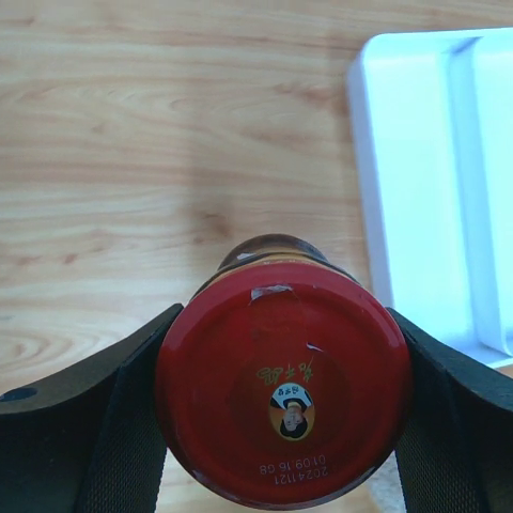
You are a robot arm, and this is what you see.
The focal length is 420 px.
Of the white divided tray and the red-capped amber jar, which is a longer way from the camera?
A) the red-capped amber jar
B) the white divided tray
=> B
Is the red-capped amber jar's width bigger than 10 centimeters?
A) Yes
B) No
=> B
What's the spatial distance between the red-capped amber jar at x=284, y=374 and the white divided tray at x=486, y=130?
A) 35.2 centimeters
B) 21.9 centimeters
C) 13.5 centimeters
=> A
